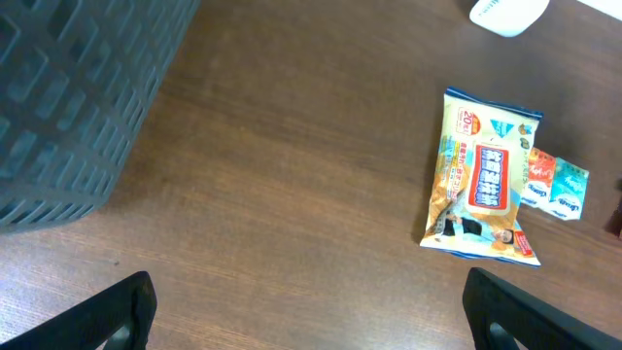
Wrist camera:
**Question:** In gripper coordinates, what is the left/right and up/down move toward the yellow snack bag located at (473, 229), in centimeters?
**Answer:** To center the yellow snack bag located at (473, 229) on the tool axis, the gripper moves 19.7 cm right and 15.5 cm down.

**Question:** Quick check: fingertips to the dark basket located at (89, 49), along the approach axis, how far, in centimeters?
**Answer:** 13.1 cm ahead.

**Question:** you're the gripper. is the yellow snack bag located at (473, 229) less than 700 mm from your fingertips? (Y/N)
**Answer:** Y

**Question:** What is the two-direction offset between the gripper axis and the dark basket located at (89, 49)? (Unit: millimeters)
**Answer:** The alignment correction needed for the dark basket located at (89, 49) in the end effector's frame is 132 mm left and 58 mm up.

